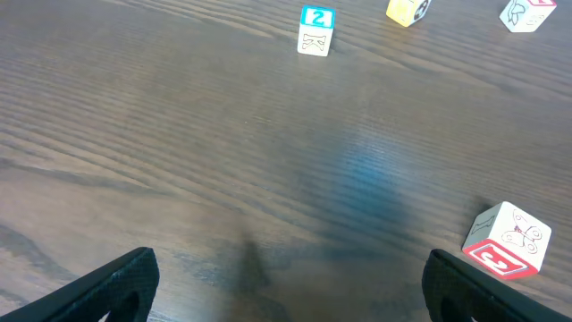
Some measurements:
what's the in-plane offset to the cube at (525,13) from the tool tip's line
1. right 0.247 m and up 0.078 m
2. right 0.247 m and down 0.078 m
3. left 0.247 m and down 0.078 m
4. left 0.247 m and up 0.078 m
Answer: 1. right 0.247 m and up 0.078 m
I need the approach-axis distance from the fingertips to the block at (505,245).
1. 0.055 m
2. 0.115 m
Answer: 1. 0.055 m
Checking: how far is the cube at (525,13) from my camera right now?
1. 0.590 m
2. 0.300 m
3. 0.153 m
4. 0.078 m
Answer: 2. 0.300 m
How far left/right must the TCP travel to sit in line with the block at (505,245)?
1. left 0.123 m
2. right 0.123 m
Answer: 2. right 0.123 m
